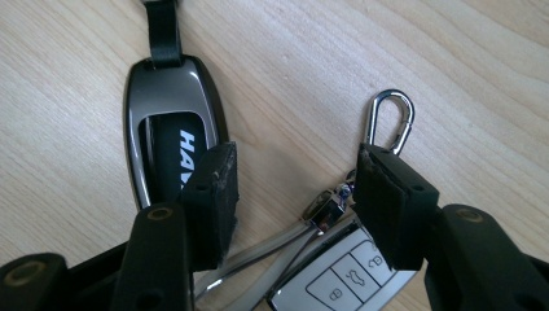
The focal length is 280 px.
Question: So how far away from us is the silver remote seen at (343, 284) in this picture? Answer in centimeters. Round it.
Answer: About 11 centimeters.

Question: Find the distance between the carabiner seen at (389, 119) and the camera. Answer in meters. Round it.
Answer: About 0.13 meters.

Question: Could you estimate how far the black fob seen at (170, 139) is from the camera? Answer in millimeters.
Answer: The depth is 114 millimeters.

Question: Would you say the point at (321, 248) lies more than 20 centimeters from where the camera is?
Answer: No

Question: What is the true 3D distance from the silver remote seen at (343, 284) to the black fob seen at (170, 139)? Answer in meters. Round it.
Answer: The distance is about 0.09 meters.

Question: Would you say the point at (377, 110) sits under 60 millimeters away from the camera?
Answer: No

